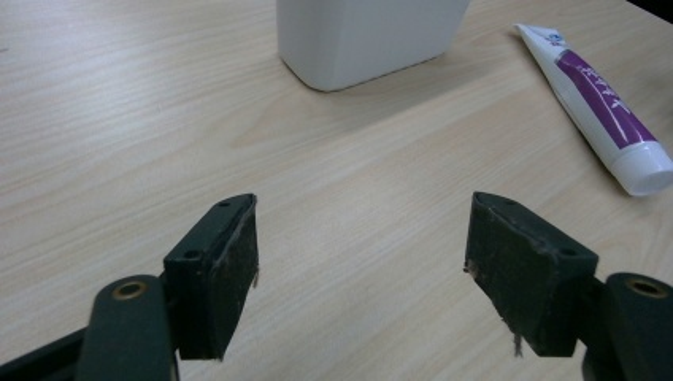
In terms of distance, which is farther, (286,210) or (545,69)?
(545,69)

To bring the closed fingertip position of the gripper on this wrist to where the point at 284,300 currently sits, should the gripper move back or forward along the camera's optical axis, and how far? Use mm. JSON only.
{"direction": "forward", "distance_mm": 46}

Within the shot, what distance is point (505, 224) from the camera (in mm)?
82

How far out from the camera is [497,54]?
320 millimetres

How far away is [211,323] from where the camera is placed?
69 mm

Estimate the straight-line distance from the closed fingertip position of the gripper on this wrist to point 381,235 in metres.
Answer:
0.08

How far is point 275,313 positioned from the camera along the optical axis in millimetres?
156

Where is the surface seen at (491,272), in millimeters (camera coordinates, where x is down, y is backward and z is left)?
(21, -89, -40)

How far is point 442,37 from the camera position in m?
0.27

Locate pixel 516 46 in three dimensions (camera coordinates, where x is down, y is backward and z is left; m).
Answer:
(-0.141, -0.335, -0.176)

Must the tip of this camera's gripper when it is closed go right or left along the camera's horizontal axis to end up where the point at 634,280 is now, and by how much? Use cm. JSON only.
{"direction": "right", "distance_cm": 4.6}

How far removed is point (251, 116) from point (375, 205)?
0.10 m

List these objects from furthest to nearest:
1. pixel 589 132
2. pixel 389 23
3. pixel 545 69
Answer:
pixel 545 69, pixel 589 132, pixel 389 23

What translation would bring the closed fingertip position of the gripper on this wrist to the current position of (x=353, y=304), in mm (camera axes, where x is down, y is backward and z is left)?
(46, -50, 2)

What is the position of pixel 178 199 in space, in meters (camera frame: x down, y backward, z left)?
(0.004, -0.182, 0.084)

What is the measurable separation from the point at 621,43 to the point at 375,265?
0.40m

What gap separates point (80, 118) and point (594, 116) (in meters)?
0.34

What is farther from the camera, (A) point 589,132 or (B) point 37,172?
(A) point 589,132

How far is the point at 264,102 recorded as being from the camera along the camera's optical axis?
23.6cm

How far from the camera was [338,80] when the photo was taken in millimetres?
240

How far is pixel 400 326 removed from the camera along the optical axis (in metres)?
0.16

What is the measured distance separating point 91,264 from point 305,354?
0.11m

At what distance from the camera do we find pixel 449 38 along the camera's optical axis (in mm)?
282

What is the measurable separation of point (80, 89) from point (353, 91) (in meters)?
0.18

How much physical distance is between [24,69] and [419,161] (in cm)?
26.3

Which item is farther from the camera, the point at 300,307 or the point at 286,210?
the point at 286,210

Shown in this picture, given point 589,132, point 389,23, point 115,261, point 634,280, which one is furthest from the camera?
point 589,132
